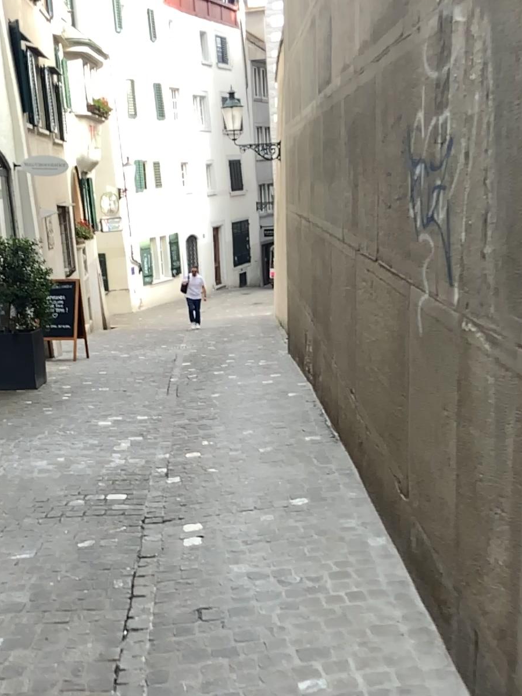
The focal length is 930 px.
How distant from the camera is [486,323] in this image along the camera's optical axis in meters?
2.45

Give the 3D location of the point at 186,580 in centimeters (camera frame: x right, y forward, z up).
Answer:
(-32, 386, -99)

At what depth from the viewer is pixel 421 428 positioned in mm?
3363

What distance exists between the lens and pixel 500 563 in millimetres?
2294

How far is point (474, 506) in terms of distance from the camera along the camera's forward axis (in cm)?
264

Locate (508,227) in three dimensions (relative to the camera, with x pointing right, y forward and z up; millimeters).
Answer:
(592, 2263, 285)

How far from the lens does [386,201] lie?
400 centimetres

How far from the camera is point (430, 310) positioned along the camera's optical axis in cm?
320

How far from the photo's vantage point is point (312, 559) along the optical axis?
13.1 feet

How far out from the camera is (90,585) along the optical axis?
3.86 m

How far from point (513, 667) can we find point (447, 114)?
1603 mm

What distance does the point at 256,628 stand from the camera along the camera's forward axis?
3.37 metres

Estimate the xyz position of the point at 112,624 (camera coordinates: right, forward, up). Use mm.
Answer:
(-571, 3472, -1061)
